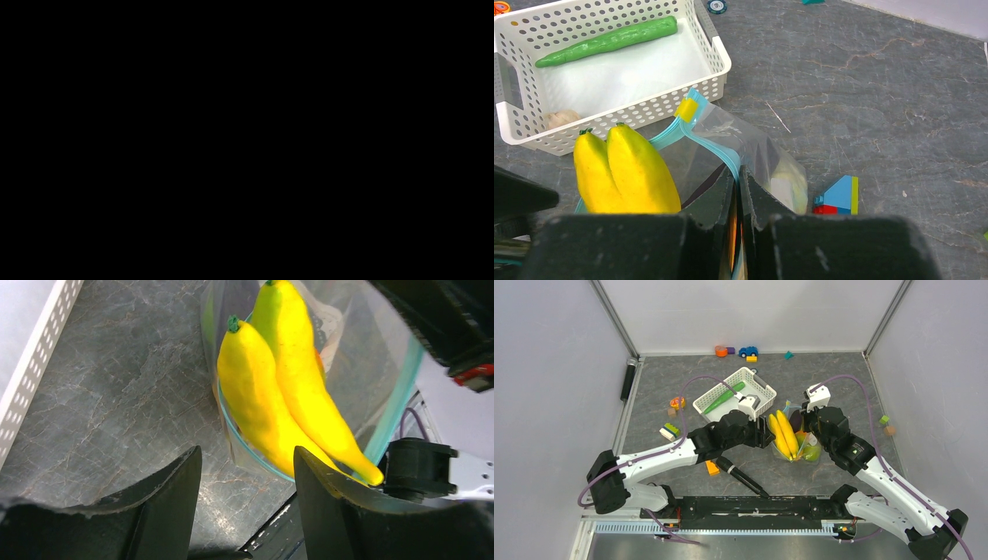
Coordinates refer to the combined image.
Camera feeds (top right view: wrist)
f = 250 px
Input: How much distance separates the camera from the blue block at (841,195) (cm)? Number only.
Output: 34.9
Input: What depth would a depth sensor at the camera report for the white basket at (712,76) (cm)? Number only.
Output: 34.4
Input: camera to the surface at (526,121) distance pls
I need it in cm. Number only.
Output: 32.9
Input: Estimate depth: the green cucumber at (611,37). I need it in cm. Number only.
Output: 42.2
Input: Find the real distance, not the image one, between the blue block at (841,195) and the white basket at (712,76). I need it in cm. Number only.
Output: 24.3
